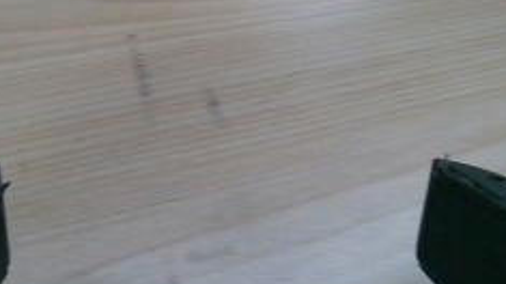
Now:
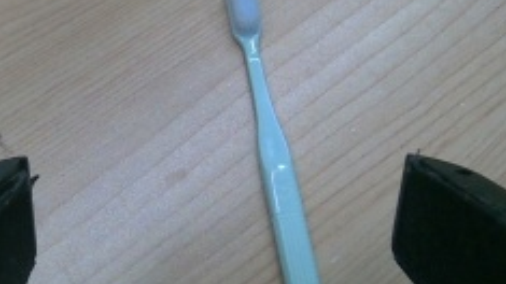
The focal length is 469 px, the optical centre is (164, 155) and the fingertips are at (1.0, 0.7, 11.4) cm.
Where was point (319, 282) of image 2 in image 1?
out of view
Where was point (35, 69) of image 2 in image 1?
[279, 49]
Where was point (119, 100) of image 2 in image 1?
[385, 110]
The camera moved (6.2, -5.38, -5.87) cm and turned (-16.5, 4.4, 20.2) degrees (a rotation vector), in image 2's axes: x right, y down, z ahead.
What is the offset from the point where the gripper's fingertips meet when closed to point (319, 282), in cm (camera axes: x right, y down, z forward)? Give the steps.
Same point in image 1: out of view, so can't triangulate
Depth: about 17.5 cm
Right of the camera = (x - centre x) * depth / focal length = (319 - 164) * 17.5 / 469 = 5.8 cm
Down from the camera = (y - centre y) * depth / focal length = (282 - 155) * 17.5 / 469 = 4.7 cm
Offset = (right, down, depth) - fingertips = (5.8, 4.7, 17.5) - (1.0, 0.7, 11.4) = (4.8, 4.0, 6.1) cm
If I closed now, would that point be between the fingertips? no
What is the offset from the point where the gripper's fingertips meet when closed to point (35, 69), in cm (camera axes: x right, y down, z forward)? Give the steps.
Same point in image 1: (279, 49)
Lens distortion: small
With the camera's turn undone = (279, 49) rotated by (16.5, -4.4, -20.2) degrees = (180, -135)
Disparity in y = -135 - 69 = -204 px
Pixels from centre = -135 - 155 = -290 px
Depth = (focal length * move down - pixels from centre * move ahead) / disparity = (469 * (-5.38) - (-290) * (-5.87)) / (-204) = (-2523.22 - 1702.3) / (-204) = -4225.52 / (-204) = 20.7 cm
Right of the camera = (x - centre x) * depth / focal length = (35 - 164) * 20.7 / 469 = -5.7 cm
Down from the camera = (y - centre y) * depth / focal length = (69 - 155) * 20.7 / 469 = -3.8 cm
Offset = (right, down, depth) - fingertips = (-5.7, -3.8, 20.7) - (1.0, 0.7, 11.4) = (-6.7, -4.5, 9.3) cm
If I closed now, would that point be between the fingertips? no
